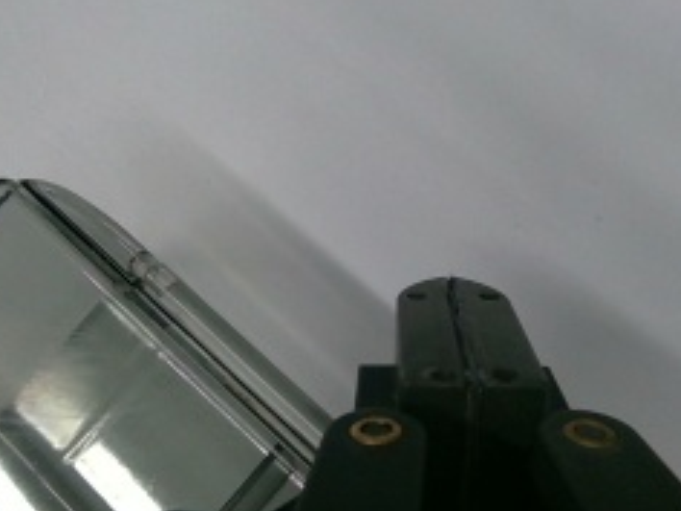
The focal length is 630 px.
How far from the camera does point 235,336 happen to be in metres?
0.147

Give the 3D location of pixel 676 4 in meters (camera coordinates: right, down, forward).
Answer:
(0.082, -0.061, 0.150)

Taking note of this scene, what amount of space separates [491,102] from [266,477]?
0.102 meters

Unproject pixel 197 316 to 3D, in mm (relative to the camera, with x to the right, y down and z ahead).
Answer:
(-33, 14, 150)

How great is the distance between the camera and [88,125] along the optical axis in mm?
169

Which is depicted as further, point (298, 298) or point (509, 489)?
point (298, 298)

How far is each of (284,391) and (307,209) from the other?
43 mm

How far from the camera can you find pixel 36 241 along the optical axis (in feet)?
0.533

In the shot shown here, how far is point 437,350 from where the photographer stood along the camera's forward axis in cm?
8.2

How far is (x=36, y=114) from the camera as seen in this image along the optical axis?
17.3 centimetres

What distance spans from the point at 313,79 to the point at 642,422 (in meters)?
0.112

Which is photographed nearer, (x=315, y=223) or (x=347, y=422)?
(x=347, y=422)

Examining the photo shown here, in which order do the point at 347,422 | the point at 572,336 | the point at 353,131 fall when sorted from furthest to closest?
the point at 353,131 > the point at 572,336 > the point at 347,422

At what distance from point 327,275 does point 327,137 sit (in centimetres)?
3.5

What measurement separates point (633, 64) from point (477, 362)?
0.346ft

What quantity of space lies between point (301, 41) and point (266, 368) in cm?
8.4

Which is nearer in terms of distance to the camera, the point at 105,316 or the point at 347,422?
the point at 347,422

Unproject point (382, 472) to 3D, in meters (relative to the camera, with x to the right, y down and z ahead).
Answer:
(0.004, 0.022, 0.062)

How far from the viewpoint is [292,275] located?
0.149 m

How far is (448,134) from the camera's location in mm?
151

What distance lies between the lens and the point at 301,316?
5.74 inches

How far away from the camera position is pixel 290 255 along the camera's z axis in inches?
5.91

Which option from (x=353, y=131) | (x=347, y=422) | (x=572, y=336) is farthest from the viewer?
(x=353, y=131)
